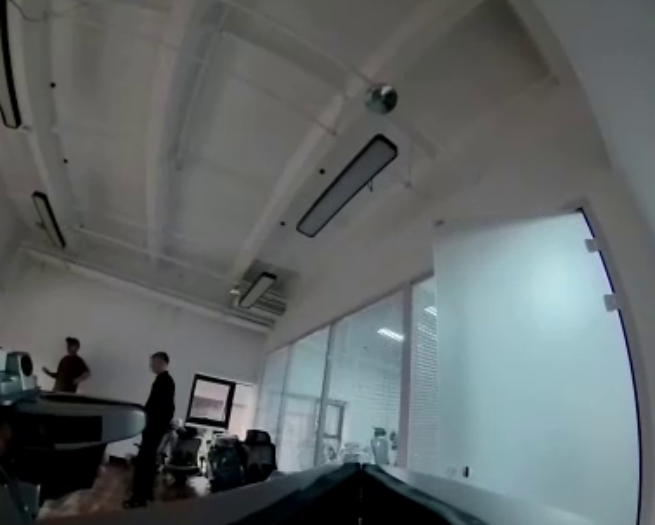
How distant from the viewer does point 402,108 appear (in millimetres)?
2346

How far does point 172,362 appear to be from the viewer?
13.584 feet

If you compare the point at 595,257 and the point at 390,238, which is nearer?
the point at 595,257

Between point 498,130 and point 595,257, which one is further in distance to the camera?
point 498,130

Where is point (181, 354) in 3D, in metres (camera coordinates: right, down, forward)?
(-2.665, 1.503, 4.271)

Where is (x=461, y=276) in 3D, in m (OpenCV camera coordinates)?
(0.668, 0.047, 1.216)

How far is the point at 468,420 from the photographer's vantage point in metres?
0.855

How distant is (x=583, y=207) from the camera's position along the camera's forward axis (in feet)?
3.637

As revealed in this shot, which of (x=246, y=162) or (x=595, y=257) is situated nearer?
(x=595, y=257)

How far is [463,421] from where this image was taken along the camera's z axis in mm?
857

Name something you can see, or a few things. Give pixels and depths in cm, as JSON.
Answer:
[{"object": "monitor", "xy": [212, 401], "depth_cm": 424.7}]

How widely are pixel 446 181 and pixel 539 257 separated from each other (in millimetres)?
1374

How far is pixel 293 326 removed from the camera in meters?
3.985

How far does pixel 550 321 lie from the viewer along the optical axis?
0.936 metres

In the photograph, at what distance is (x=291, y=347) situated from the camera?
3.764m

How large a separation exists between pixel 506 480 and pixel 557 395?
43.7cm

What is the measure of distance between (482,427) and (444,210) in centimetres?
177.6

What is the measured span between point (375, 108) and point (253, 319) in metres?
4.191
